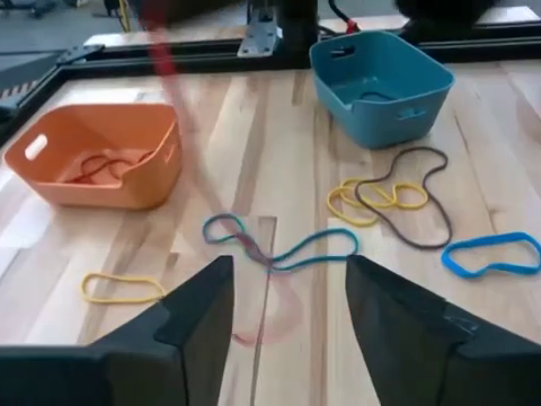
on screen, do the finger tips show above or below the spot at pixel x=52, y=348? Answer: above
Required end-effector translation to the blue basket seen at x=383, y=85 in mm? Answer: 143 mm to the right / 43 mm up / 374 mm forward
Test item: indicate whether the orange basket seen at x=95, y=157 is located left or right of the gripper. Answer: left
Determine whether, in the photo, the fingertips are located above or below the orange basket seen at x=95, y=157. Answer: below
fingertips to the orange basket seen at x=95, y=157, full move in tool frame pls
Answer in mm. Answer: 193 mm to the left / 32 mm down / 303 mm forward
